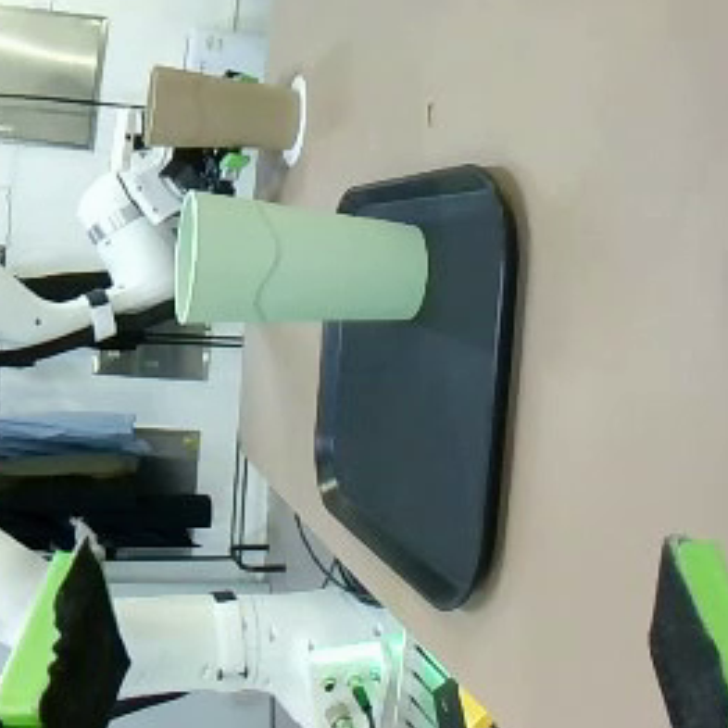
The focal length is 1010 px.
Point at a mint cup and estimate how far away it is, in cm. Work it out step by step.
Pixel: (257, 259)
Endpoints: (301, 209), (301, 320)
Size in the image = 320 - 209 = 111 px
Actual size ≈ 7.1 cm
Distance from the camera = focal length * actual size / size in the image = 1010 * 7.1 / 111 = 64.6 cm
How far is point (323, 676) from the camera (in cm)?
103.8
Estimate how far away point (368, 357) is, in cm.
76.2
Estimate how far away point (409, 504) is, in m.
0.661
